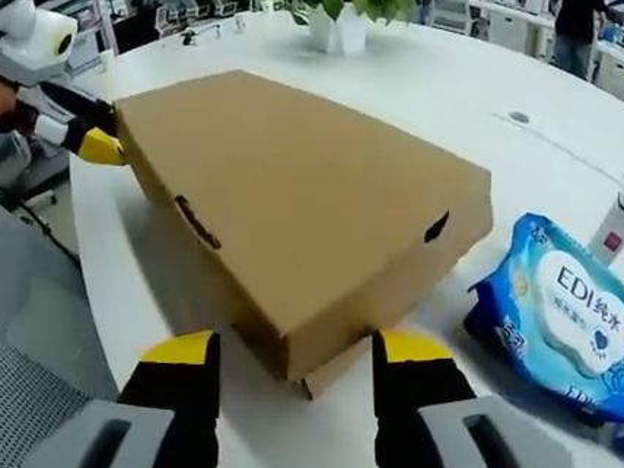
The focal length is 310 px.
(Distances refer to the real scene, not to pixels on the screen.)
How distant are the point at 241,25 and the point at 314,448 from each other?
124.0cm

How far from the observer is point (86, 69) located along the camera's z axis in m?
1.42

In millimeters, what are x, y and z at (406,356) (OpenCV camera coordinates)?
(31, 41, 93)

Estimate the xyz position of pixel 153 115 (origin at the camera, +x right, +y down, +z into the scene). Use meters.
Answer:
(-0.124, -0.091, 0.205)

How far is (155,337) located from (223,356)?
0.188 feet

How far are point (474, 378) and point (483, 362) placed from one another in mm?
13

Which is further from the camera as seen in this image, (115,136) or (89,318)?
(115,136)

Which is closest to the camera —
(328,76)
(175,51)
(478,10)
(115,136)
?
(115,136)

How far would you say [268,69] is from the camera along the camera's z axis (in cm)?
58.1

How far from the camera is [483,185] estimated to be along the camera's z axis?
15.1 cm

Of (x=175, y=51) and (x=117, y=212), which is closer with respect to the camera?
(x=117, y=212)

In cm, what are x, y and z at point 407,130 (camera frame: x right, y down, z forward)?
(12.6, -13.1, 36.9)

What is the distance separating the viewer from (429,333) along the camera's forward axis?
19.2 cm

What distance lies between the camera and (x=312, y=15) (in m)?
0.58

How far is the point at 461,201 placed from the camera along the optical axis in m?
0.14

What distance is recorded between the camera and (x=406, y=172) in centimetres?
15.6

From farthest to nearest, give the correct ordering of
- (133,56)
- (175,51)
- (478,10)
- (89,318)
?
(478,10), (133,56), (175,51), (89,318)

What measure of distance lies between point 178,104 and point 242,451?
263mm

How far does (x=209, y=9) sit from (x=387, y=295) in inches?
258.03

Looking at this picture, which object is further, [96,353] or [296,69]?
[296,69]

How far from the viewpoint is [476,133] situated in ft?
1.17

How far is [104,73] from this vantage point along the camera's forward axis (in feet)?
2.89

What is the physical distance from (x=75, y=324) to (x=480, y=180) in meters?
0.32
